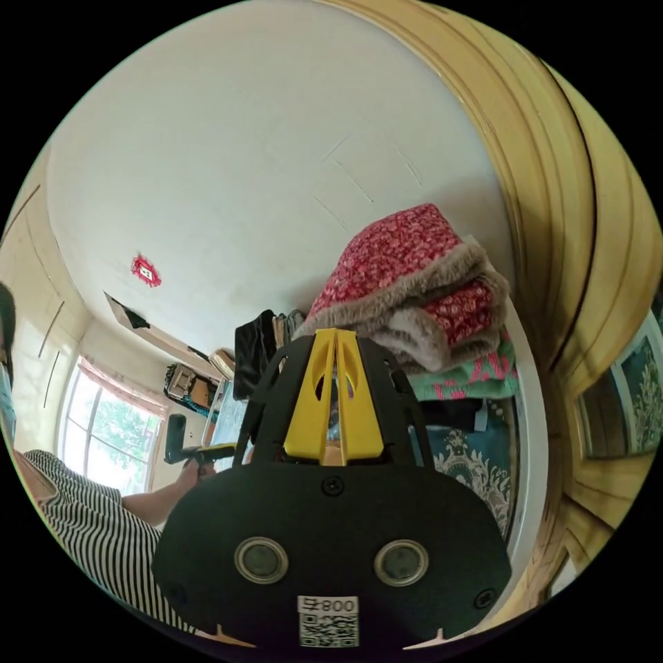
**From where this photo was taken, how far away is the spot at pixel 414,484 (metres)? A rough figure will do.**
Approximately 0.04 metres

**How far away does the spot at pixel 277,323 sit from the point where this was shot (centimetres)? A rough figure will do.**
Approximately 120 centimetres

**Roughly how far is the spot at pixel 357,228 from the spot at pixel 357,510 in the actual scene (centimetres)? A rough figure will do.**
Approximately 96 centimetres

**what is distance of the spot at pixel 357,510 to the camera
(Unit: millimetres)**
Approximately 39 millimetres

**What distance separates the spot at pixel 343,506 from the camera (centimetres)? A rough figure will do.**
Approximately 4 centimetres

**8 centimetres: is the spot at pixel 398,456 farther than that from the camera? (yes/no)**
No

